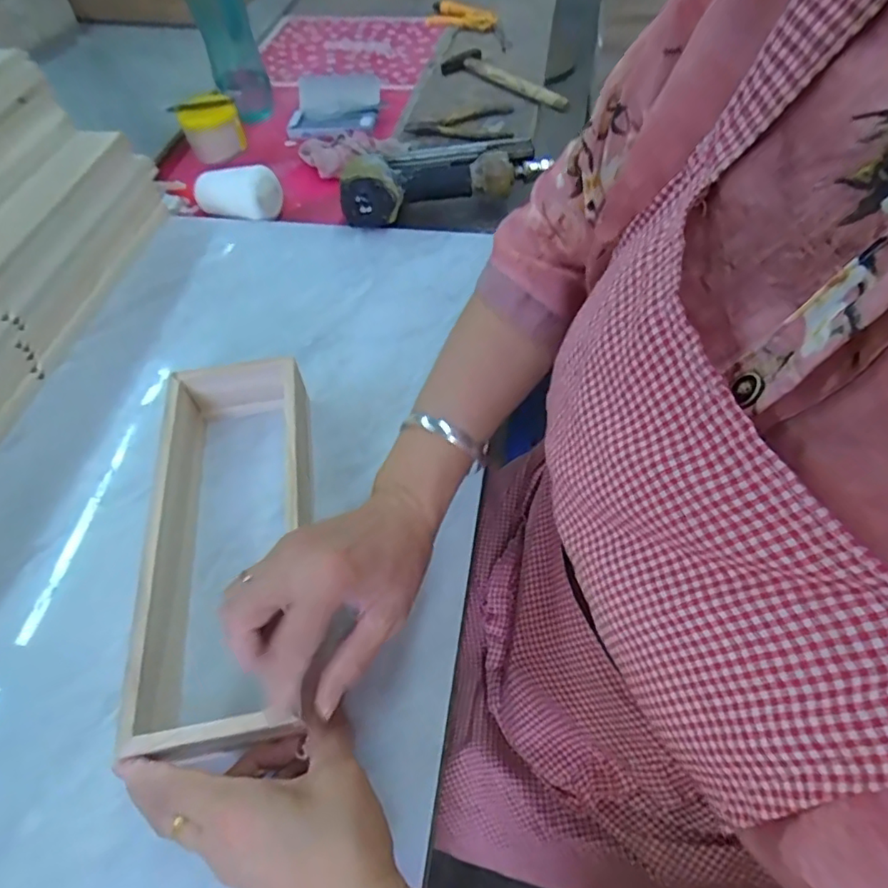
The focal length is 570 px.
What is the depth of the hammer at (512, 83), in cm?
86.7
